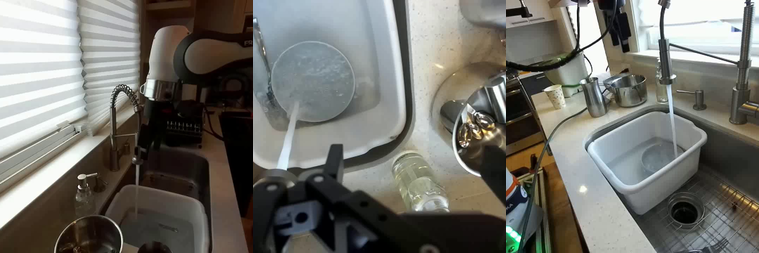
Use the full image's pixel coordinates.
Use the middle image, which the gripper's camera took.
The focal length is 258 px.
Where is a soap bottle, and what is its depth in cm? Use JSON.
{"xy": [417, 183], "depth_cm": 40.5}
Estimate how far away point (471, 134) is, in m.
0.47
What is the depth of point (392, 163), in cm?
49.7
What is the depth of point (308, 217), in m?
0.12
